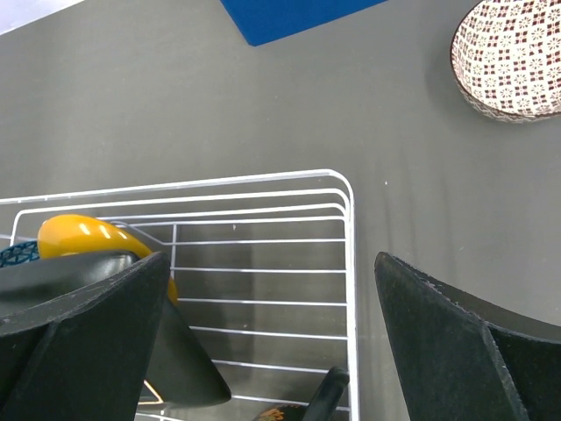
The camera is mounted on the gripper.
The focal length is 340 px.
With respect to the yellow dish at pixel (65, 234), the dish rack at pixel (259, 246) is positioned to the right in the frame.
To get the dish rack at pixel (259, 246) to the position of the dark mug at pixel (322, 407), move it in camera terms 5 cm to the right, 10 cm down and 13 cm back.
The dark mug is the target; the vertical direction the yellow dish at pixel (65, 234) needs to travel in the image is down.
